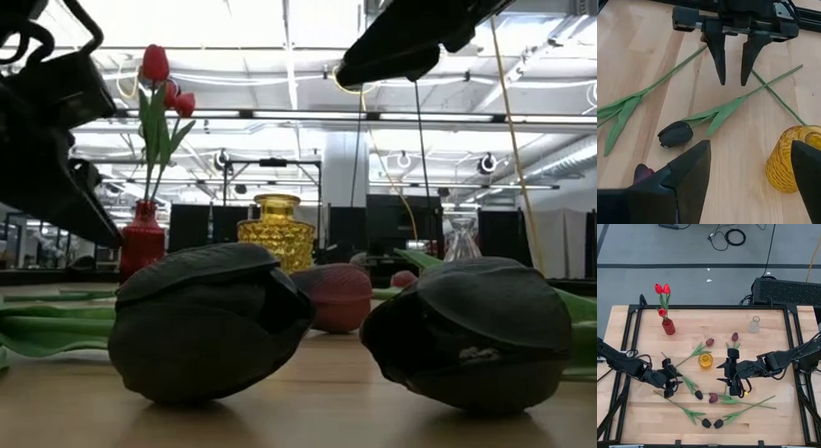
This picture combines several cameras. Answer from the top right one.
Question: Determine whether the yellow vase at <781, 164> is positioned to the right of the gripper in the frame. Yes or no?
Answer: yes

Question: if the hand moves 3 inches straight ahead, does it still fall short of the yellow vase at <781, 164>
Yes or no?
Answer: yes

